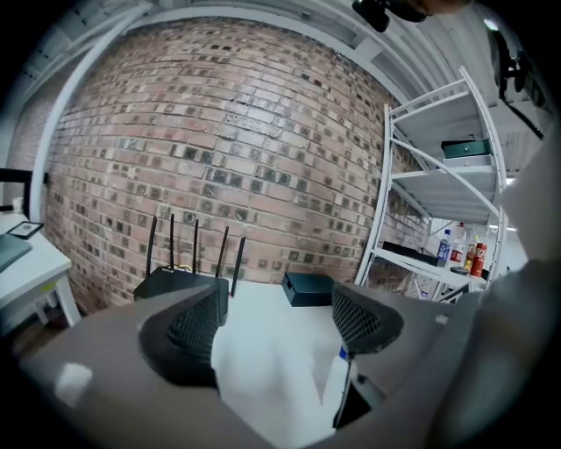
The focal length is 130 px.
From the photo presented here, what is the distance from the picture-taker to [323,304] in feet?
1.52

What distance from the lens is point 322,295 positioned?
0.45 meters

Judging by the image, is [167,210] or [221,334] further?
[167,210]

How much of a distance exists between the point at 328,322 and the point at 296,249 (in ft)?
1.02

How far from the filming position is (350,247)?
650 mm

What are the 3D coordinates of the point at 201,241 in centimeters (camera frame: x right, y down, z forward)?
(-30.3, 7.6, 46.4)

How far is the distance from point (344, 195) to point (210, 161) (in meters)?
0.60

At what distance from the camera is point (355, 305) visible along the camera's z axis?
0.197 ft

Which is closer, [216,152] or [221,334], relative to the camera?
[221,334]

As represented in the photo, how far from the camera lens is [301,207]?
55.2cm

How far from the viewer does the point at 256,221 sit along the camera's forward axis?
1.679 feet

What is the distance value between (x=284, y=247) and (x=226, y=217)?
264mm

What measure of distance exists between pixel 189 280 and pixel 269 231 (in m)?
0.33

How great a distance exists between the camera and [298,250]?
0.57 metres

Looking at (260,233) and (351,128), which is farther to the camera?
(351,128)

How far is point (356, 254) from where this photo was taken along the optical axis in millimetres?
668

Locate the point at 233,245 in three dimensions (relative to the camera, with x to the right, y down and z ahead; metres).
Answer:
(-0.181, 0.095, 0.498)

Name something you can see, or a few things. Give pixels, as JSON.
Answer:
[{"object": "white shelf rack", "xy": [420, 264]}]
